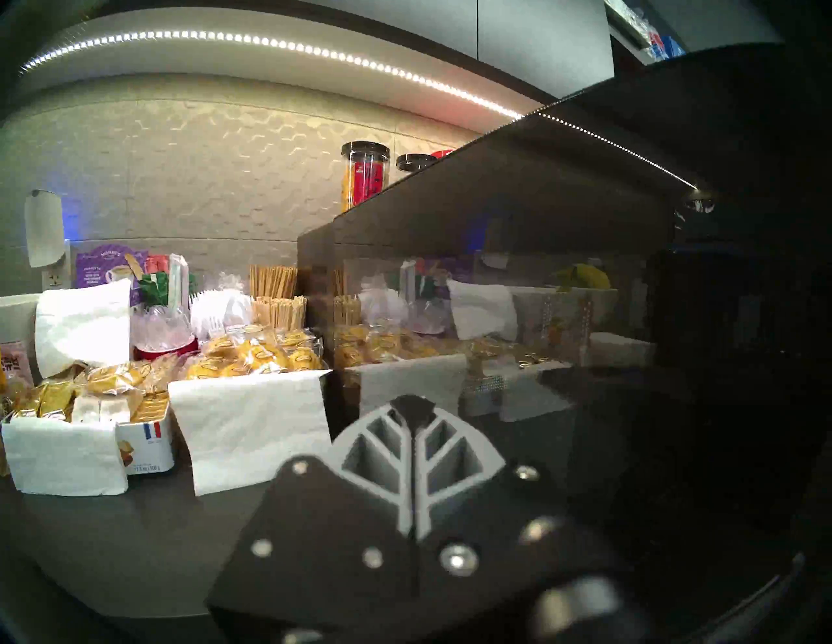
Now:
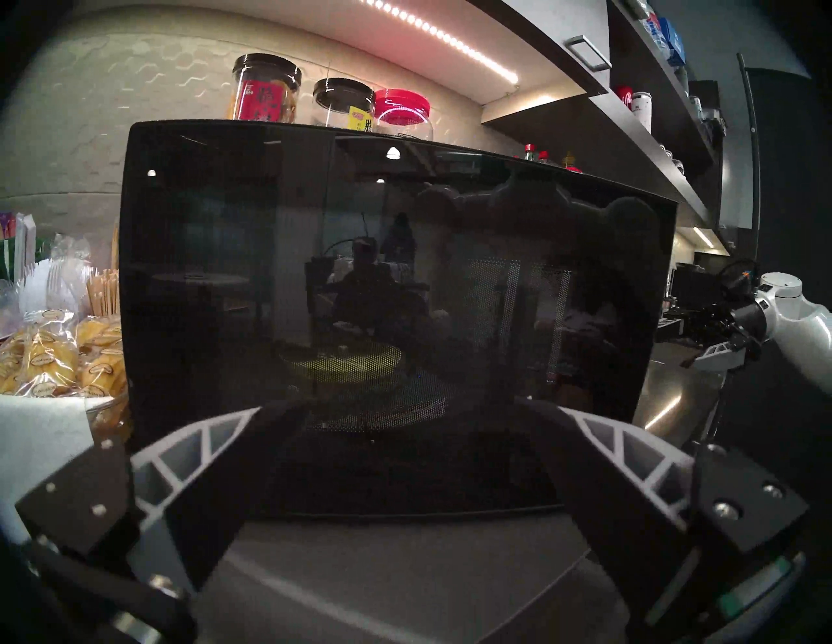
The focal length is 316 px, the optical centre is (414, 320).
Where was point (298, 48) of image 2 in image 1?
[372, 119]
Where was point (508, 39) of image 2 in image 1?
[534, 103]
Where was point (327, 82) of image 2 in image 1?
[406, 157]
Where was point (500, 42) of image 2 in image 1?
[527, 105]
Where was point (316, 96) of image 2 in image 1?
[398, 166]
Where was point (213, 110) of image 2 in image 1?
[316, 174]
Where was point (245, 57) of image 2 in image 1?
[350, 144]
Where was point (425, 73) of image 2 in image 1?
[467, 126]
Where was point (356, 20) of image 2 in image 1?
[417, 96]
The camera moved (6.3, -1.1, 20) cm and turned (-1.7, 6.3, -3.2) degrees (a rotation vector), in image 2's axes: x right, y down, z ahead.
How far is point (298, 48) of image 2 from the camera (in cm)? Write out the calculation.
Same point in image 1: (372, 119)
Lens distortion: too large to triangulate
Estimated depth ≈ 52.5 cm
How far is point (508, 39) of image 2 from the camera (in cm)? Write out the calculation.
Same point in image 1: (534, 103)
Lens distortion: too large to triangulate
Estimated depth ≈ 46.9 cm
